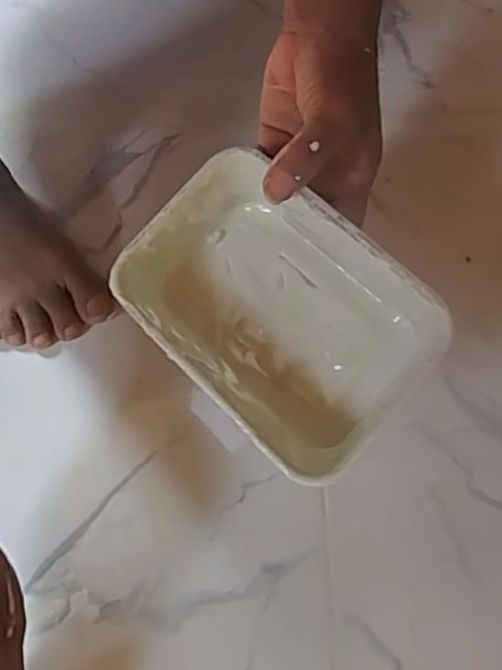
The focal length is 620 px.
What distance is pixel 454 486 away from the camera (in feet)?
1.55

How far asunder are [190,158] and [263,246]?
0.603 ft

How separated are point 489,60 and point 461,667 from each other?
0.50 meters

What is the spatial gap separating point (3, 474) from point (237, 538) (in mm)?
173

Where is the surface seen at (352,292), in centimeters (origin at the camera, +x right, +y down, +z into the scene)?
(6.2, -2.9, 38.3)

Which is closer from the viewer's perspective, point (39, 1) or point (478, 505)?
point (478, 505)

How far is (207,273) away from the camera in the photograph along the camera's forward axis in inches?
15.70

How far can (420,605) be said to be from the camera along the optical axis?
45.3cm

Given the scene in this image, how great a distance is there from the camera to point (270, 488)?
1.544ft

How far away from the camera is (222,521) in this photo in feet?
1.54

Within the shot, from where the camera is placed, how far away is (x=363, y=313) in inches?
14.95

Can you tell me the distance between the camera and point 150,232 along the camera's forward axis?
1.174ft

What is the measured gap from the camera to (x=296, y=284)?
1.284ft

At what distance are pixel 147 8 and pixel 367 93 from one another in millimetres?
370

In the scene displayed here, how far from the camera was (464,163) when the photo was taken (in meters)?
0.55

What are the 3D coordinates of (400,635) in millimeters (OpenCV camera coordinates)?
(97, 188, 450)

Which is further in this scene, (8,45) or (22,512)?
(8,45)

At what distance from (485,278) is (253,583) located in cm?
29.2

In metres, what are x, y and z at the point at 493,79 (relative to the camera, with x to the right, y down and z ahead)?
(0.237, -0.251, 0.572)

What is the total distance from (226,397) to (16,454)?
0.706ft
